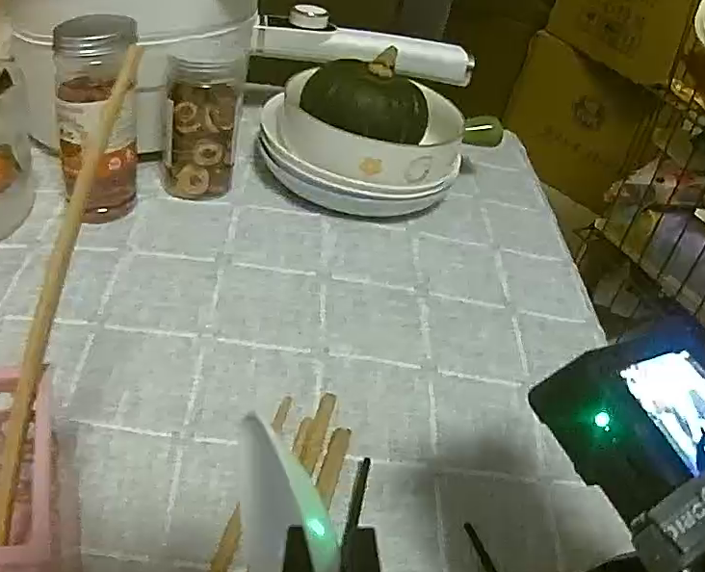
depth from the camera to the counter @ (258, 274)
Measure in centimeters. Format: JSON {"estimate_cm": 42.6}
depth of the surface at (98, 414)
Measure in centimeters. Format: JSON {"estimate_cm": 31.3}
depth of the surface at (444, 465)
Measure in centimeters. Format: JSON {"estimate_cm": 33.4}
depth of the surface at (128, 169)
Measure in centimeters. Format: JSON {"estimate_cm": 43.3}
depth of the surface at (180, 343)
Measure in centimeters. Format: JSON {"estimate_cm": 36.5}
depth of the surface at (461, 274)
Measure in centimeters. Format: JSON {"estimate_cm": 47.6}
